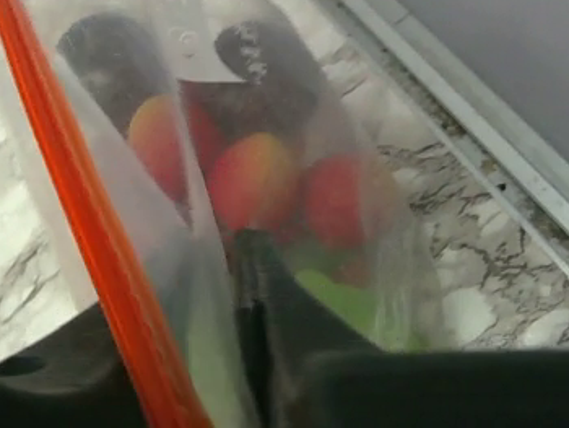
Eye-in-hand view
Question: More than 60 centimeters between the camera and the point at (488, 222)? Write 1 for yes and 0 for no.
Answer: 0

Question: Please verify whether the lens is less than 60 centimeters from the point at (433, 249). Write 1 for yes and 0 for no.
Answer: 1

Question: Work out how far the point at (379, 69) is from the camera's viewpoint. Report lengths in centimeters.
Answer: Roughly 32.7 centimeters

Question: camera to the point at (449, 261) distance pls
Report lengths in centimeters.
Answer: Roughly 28.7 centimeters

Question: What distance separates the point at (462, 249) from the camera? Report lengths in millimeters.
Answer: Roughly 287 millimeters

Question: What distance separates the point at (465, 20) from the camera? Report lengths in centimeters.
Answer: Roughly 30.2 centimeters

